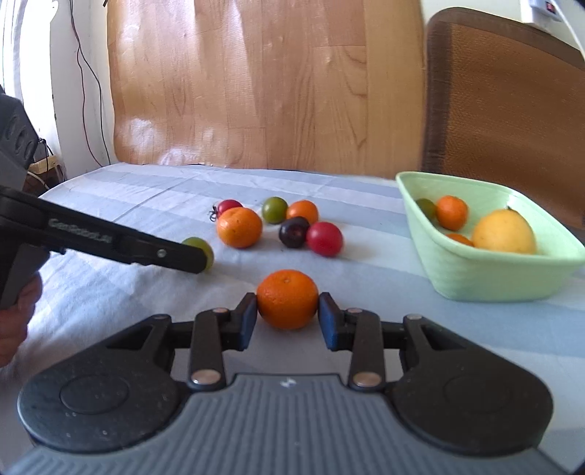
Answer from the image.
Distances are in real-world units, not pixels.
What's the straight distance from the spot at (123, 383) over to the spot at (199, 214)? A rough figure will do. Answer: They're about 28 centimetres apart.
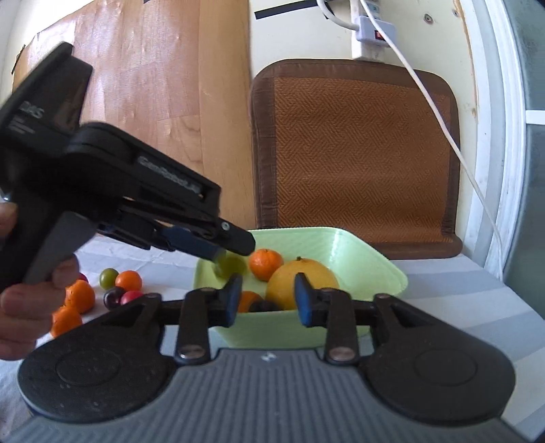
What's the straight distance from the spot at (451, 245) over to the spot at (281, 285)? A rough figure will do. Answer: They're about 36 centimetres apart.
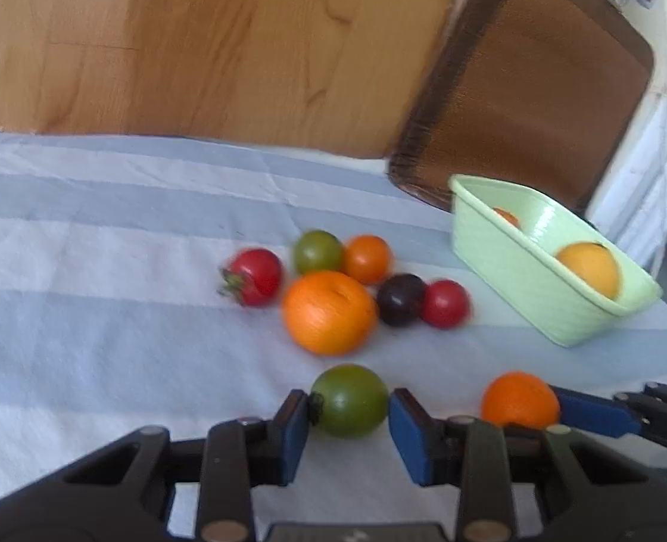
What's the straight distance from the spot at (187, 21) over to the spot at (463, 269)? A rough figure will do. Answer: They're about 31 centimetres apart.
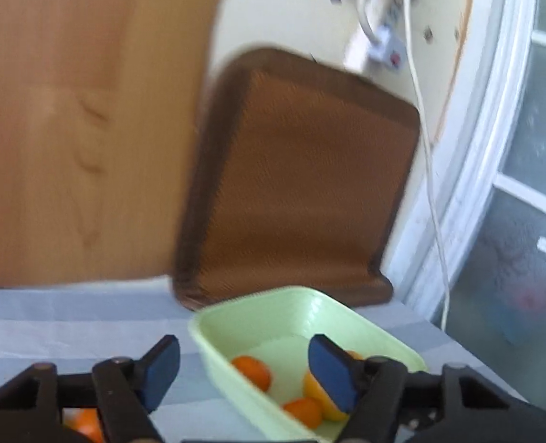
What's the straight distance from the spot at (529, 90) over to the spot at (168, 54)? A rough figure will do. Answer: They're about 57 centimetres apart.
